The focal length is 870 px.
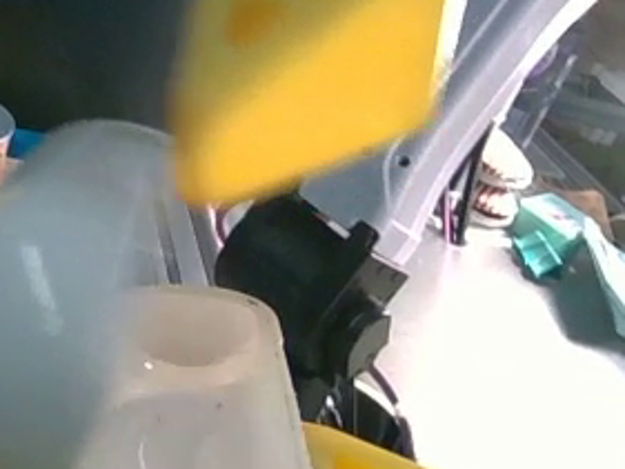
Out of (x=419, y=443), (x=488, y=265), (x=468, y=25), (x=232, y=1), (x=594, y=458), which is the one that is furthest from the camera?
(x=488, y=265)

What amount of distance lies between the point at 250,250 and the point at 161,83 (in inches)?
13.32

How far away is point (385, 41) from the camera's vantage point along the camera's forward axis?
0.087m

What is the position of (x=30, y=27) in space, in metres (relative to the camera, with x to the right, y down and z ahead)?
(-0.225, -0.166, 0.661)

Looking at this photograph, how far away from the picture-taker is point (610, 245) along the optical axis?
33.62 inches

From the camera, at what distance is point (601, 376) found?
0.726m

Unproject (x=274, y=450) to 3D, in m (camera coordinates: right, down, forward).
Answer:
(-0.003, 0.017, 0.069)

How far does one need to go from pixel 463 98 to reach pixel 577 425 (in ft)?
1.091

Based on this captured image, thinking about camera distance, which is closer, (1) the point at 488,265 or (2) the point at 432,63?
(2) the point at 432,63

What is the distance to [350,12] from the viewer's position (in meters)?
0.081

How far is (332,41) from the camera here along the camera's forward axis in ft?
0.267

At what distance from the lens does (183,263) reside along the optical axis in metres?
0.630

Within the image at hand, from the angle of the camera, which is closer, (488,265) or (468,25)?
(468,25)

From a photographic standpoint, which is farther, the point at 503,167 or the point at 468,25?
the point at 503,167

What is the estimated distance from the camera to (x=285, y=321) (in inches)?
16.54

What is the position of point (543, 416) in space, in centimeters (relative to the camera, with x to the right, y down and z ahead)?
(15.7, 12.5, 64.9)

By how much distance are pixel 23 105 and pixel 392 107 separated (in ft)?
2.161

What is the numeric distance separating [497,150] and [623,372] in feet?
0.732

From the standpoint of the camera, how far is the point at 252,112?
8.1 centimetres

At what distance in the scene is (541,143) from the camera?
1.125m

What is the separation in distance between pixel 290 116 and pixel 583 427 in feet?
2.037

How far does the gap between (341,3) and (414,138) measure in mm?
339

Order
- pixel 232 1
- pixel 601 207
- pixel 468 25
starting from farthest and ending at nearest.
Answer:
1. pixel 601 207
2. pixel 468 25
3. pixel 232 1
